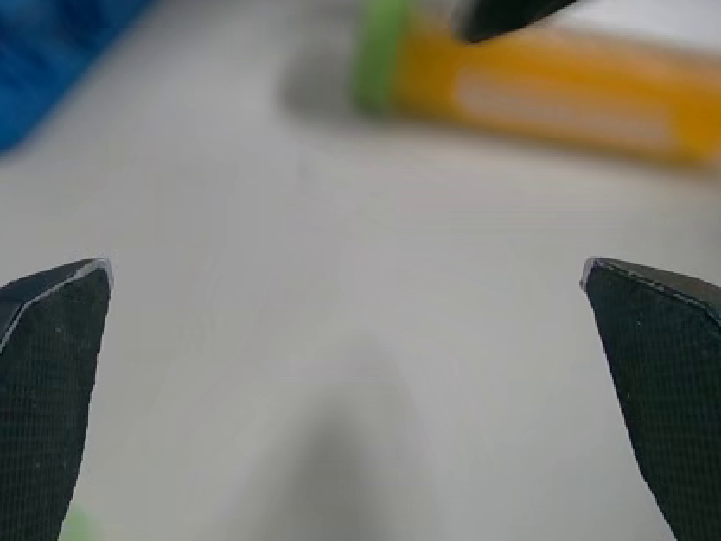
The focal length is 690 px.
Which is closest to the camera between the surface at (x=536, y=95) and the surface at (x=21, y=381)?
The surface at (x=21, y=381)
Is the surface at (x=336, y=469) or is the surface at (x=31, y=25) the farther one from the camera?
The surface at (x=31, y=25)
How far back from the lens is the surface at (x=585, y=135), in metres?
0.181 m
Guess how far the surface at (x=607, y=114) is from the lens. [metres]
0.176 m
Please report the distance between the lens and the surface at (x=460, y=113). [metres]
0.180 m
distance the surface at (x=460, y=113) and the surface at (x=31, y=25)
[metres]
0.120 m
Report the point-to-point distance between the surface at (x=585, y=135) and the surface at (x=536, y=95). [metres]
0.017 m
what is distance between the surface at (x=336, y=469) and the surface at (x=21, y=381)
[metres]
0.076 m
